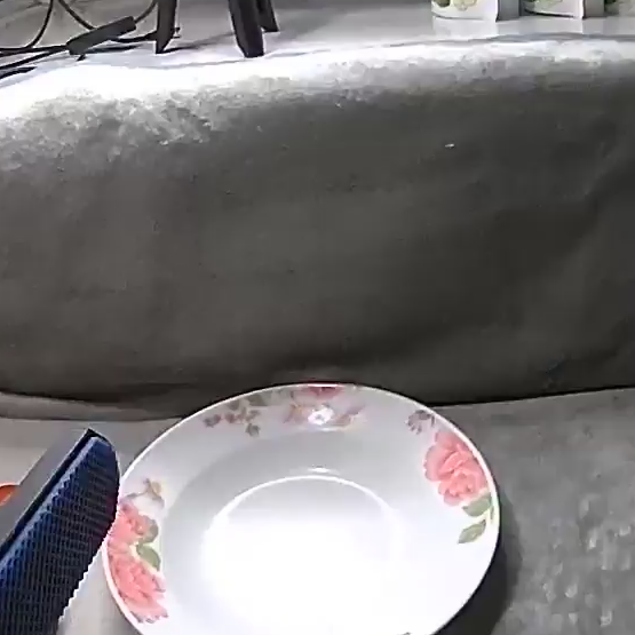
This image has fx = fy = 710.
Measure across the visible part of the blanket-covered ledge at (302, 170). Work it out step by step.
Actual size: about 17.3 cm
Endpoints: (295, 55), (315, 375)
Apparent size = sqrt((315 - 295)^2 + (375 - 55)^2) = 321 px
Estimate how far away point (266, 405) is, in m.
0.37
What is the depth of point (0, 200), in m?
0.33
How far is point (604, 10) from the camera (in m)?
0.50
